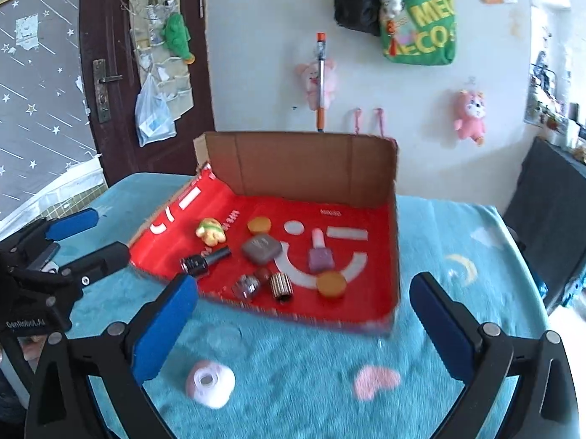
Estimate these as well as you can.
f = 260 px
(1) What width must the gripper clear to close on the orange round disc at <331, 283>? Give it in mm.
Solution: About 37 mm
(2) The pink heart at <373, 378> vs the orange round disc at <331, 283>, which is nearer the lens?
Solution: The pink heart
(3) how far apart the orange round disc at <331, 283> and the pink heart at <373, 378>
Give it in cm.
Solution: About 12.8 cm
